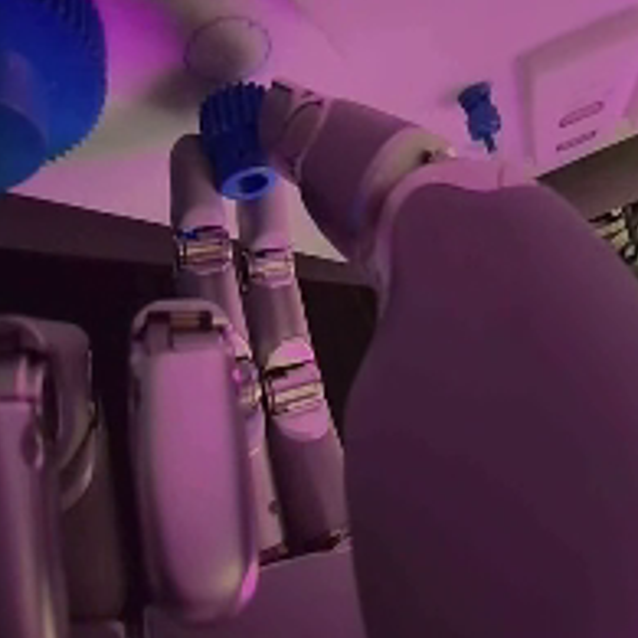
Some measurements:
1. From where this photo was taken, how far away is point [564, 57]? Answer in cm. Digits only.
13.3
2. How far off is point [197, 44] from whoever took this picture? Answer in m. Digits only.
0.098
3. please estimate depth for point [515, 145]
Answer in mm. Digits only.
216
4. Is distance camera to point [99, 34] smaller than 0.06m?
No
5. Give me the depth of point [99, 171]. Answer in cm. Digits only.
13.7
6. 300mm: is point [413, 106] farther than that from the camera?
No
